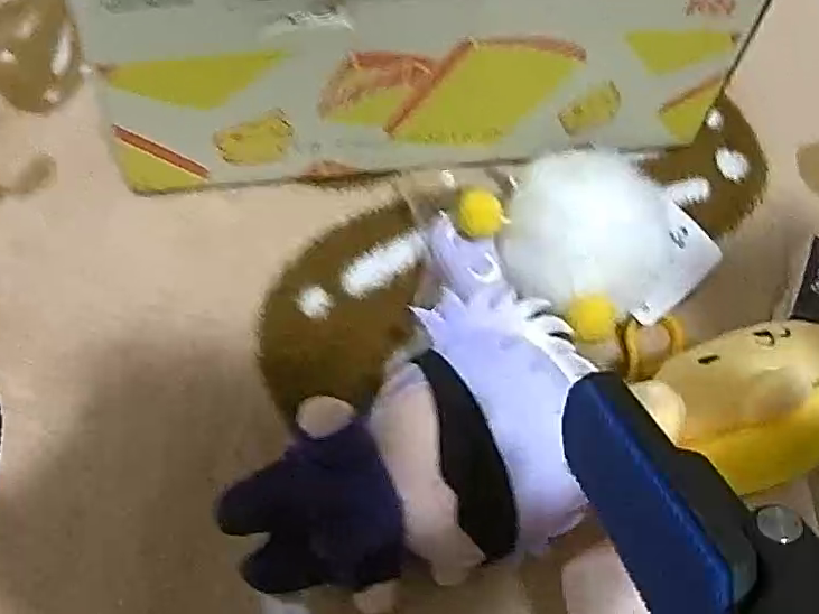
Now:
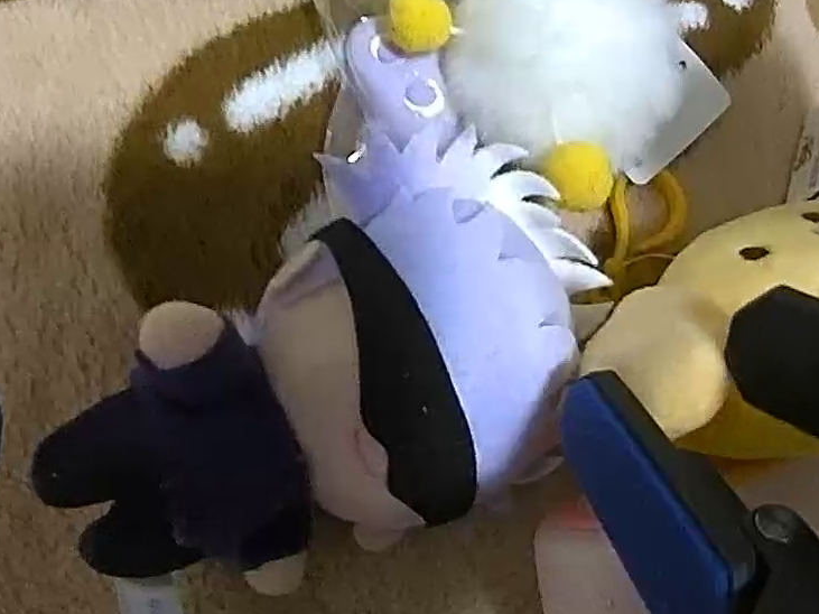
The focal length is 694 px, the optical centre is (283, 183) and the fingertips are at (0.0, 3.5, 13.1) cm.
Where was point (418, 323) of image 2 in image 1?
[477, 414]
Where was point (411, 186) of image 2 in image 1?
[471, 326]
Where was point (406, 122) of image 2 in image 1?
[470, 286]
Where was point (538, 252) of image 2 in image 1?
[558, 368]
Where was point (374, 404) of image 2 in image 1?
[449, 466]
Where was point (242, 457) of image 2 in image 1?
[361, 500]
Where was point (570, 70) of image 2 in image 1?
[585, 245]
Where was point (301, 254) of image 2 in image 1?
[400, 373]
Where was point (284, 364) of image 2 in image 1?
[388, 443]
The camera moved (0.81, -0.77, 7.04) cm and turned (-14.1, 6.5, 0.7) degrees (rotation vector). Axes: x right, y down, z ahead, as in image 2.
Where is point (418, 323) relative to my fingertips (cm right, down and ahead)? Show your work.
Same point in image 1: (477, 414)
Lens distortion: too large to triangulate
Estimated depth: about 11.1 cm
Right of the camera = (x - centre x) * depth / focal length = (418 - 283) * 11.1 / 694 = 2.2 cm
Down from the camera = (y - centre y) * depth / focal length = (323 - 183) * 11.1 / 694 = 2.2 cm
Offset = (right, down, depth) - fingertips = (2.2, 2.2, 11.1) - (0.0, 3.5, 13.1) = (2.2, -1.3, -2.0) cm
Would the fingertips close on that exact spot? maybe
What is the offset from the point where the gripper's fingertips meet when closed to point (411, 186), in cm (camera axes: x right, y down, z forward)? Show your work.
Same point in image 1: (471, 326)
Lens distortion: too large to triangulate
Estimated depth: about 12.6 cm
Right of the camera = (x - centre x) * depth / focal length = (411 - 283) * 12.6 / 694 = 2.3 cm
Down from the camera = (y - centre y) * depth / focal length = (186 - 183) * 12.6 / 694 = 0.1 cm
Offset = (right, down, depth) - fingertips = (2.3, 0.1, 12.6) - (0.0, 3.5, 13.1) = (2.3, -3.4, -0.5) cm
Would the fingertips close on that exact spot? no
